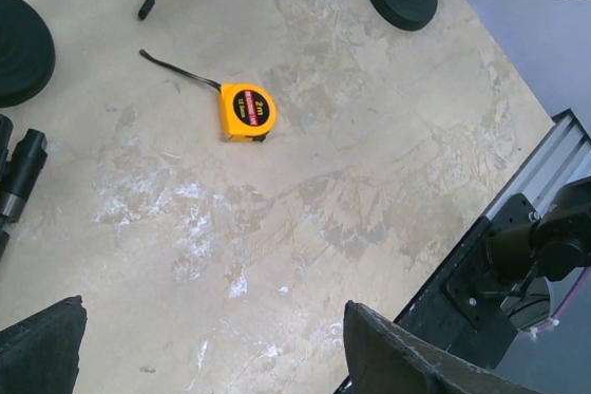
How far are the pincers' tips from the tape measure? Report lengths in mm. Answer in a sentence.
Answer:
That's about 343 mm.
